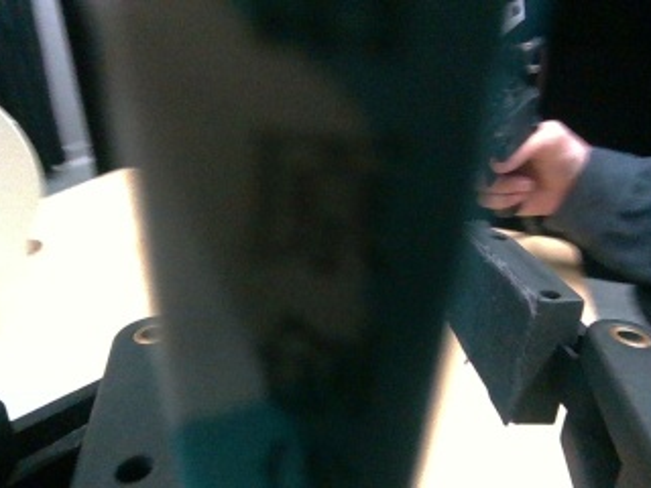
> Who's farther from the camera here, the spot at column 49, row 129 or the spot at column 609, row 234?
The spot at column 49, row 129
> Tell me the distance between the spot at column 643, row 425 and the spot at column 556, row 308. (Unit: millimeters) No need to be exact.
Roughly 23 mm
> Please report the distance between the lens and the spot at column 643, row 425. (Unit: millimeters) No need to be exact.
Roughly 50 mm
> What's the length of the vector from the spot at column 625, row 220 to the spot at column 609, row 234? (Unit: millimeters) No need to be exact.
Roughly 16 mm
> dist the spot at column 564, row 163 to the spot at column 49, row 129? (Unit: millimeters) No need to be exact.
Roughly 2413 mm
